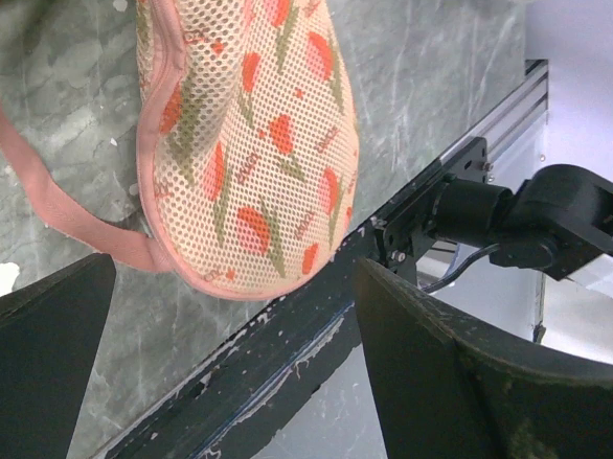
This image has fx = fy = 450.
> Along the approach vector, what's the offset from the TCP to the pink strap (inches)?
About 2.5 inches.
> Where's the pink strap relative to the claw, left or right?
Left.
